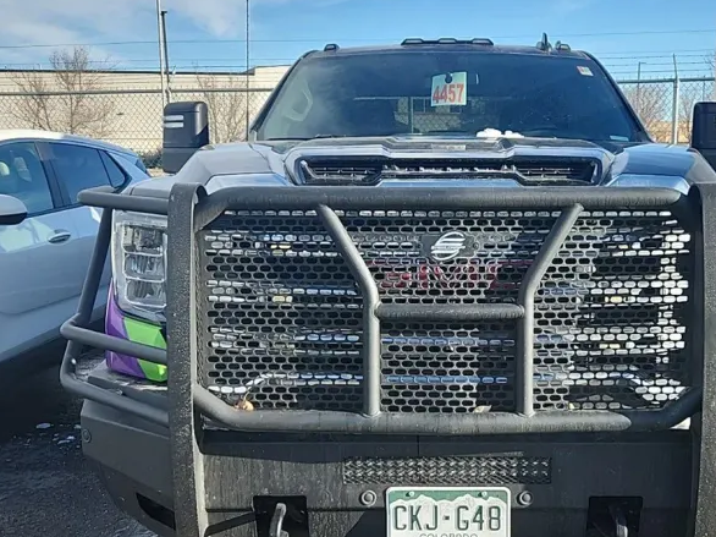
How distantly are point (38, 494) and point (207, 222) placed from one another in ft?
8.91

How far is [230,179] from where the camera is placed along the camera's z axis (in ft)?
8.85

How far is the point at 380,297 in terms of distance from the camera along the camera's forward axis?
235 centimetres

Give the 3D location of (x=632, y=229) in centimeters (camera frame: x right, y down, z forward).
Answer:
(79, -11, 234)

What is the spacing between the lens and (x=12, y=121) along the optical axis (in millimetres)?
24727

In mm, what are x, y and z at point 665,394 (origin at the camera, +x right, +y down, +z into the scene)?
(884, 361, 2320)

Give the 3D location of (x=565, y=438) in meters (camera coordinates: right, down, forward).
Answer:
(0.59, 0.48, 2.32)

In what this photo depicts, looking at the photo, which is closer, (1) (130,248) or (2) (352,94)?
(1) (130,248)

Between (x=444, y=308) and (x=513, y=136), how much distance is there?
1577 mm

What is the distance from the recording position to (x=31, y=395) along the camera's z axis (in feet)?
20.9

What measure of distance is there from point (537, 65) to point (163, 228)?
2.63 meters

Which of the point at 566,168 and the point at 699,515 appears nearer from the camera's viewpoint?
the point at 699,515

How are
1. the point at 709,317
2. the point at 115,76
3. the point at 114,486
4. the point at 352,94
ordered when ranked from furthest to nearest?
the point at 115,76 > the point at 352,94 > the point at 114,486 > the point at 709,317

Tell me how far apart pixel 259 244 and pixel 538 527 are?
115 cm

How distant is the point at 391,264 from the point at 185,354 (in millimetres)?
622

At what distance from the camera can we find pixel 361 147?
320 centimetres

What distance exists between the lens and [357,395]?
7.90ft

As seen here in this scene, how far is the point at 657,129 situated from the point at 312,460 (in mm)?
15587

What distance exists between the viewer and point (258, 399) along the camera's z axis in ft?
8.11

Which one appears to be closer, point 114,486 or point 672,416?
point 672,416

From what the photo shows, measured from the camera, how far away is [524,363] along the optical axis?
7.48ft

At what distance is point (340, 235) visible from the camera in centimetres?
233

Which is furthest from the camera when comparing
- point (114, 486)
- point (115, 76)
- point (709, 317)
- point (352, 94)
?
point (115, 76)
